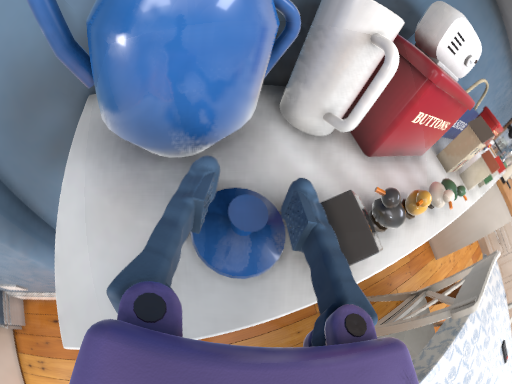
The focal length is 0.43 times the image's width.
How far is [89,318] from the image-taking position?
0.092 metres

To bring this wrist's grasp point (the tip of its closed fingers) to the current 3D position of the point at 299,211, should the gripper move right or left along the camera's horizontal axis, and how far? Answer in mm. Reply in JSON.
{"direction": "right", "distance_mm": 26}

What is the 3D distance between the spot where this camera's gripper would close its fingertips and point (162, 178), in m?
0.072

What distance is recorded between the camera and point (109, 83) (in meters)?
0.086

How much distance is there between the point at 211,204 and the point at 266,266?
0.184 feet

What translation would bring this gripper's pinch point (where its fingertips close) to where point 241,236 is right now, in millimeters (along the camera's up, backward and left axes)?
(-30, -1, 7)

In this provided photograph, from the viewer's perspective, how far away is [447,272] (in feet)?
4.837

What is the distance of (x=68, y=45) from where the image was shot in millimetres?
80

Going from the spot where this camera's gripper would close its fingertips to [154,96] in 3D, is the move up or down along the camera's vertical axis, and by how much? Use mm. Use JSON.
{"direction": "up", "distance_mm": 45}

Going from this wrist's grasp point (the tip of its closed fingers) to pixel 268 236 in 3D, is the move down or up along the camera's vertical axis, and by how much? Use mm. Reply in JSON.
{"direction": "down", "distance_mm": 32}

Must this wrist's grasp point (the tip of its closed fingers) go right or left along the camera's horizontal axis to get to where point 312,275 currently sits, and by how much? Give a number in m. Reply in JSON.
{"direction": "right", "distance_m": 0.029}

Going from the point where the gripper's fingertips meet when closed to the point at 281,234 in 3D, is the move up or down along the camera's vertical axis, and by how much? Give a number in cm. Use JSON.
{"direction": "down", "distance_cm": 3.2}

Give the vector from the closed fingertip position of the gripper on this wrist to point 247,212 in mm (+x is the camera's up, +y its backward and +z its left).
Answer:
(-14, 10, 3)

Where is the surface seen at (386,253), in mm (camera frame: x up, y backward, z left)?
(-57, -172, -121)

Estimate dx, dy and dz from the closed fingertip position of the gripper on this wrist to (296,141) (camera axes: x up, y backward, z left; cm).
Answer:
(4.9, -7.8, -4.3)

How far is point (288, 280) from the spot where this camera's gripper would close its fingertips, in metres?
0.068

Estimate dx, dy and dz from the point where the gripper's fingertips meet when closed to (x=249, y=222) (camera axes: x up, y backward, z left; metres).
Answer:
(-0.019, 0.013, 0.001)

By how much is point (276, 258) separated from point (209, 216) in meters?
0.053

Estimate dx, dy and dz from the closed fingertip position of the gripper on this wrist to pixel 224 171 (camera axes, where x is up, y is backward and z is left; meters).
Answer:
(0.014, -0.038, 0.023)

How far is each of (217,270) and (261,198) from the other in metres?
0.062
